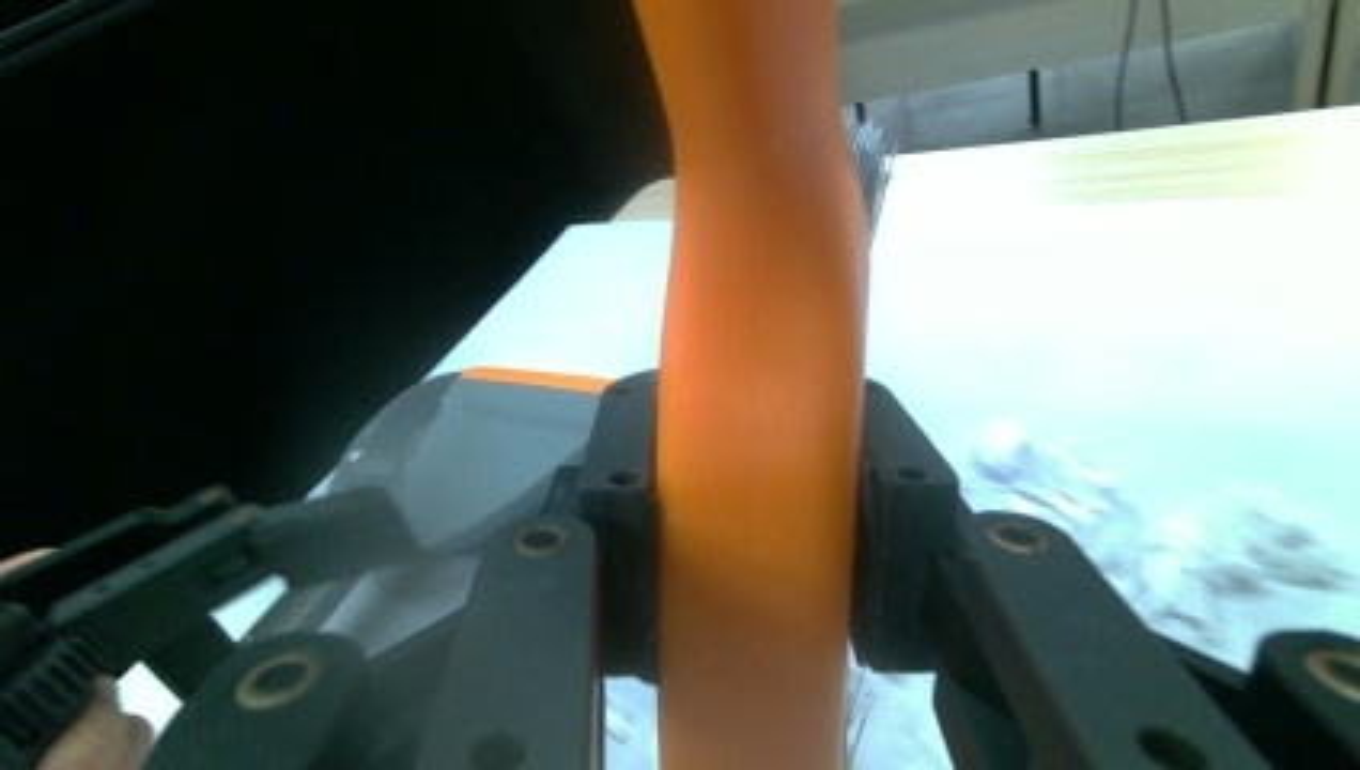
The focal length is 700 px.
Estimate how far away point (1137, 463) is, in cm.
23.3
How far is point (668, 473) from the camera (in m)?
0.081
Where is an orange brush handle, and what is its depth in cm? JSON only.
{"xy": [761, 344], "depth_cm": 7.5}
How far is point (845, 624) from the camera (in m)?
0.083
